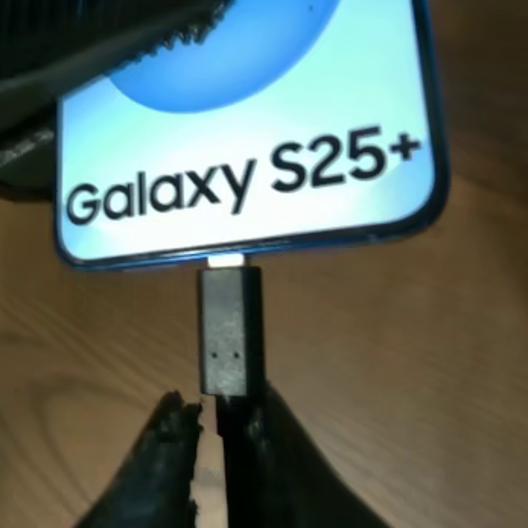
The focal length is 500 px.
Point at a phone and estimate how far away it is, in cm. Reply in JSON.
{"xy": [254, 145], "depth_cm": 8.4}
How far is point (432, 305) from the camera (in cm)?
25.9
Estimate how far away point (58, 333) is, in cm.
36.5
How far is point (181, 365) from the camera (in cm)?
31.2
